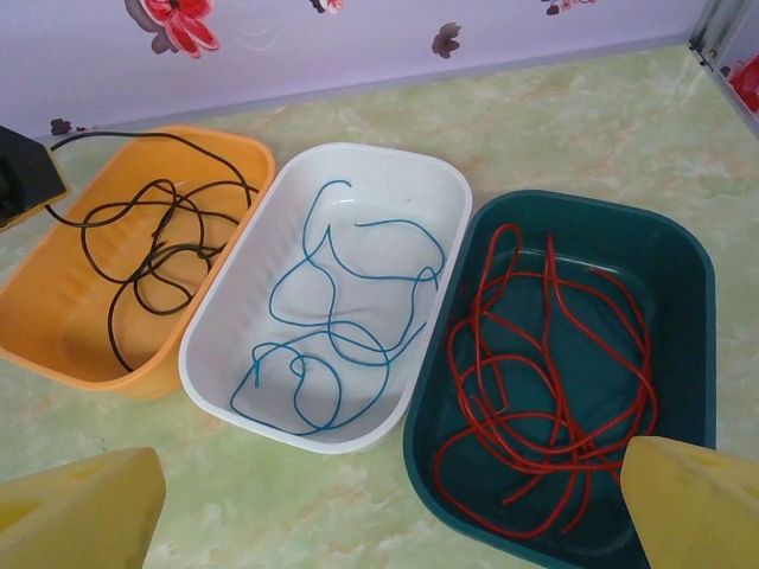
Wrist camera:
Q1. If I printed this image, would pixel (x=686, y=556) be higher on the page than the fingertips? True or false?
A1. False.

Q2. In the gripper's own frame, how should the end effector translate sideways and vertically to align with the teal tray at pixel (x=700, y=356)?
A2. Right by 0.192 m, down by 0.084 m.

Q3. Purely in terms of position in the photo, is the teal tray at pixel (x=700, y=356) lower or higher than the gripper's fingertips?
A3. Higher.

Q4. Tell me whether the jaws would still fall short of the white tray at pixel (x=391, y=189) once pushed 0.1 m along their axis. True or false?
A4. True.

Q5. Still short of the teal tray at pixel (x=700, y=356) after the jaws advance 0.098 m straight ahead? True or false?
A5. True.

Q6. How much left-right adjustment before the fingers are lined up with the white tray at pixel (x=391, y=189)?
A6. Right by 0.006 m.

